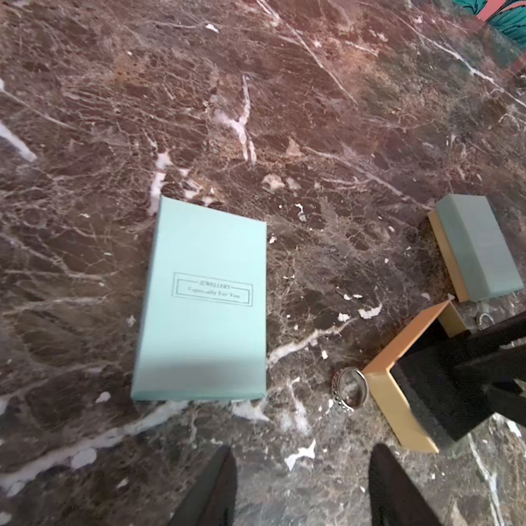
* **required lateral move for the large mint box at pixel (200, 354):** left
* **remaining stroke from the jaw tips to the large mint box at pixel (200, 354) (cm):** 4.0
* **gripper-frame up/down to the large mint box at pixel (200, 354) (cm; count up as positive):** 0.4
